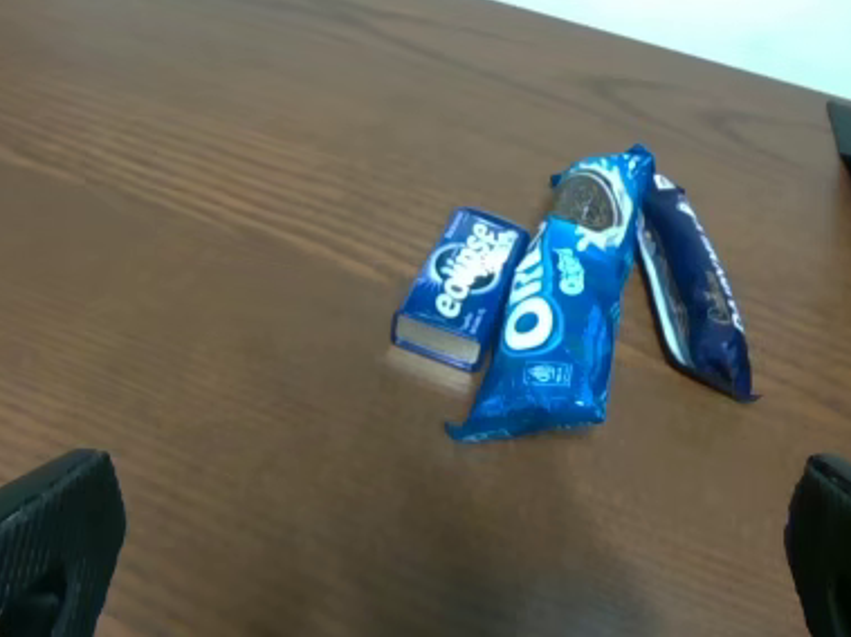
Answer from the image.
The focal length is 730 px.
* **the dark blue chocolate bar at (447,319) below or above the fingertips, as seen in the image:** above
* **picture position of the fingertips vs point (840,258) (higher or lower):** lower
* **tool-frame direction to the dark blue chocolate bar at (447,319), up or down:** down
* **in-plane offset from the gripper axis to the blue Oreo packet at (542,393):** right: 0.03 m, down: 0.09 m
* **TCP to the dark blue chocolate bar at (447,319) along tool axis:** 0.18 m
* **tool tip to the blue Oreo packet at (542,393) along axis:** 0.14 m
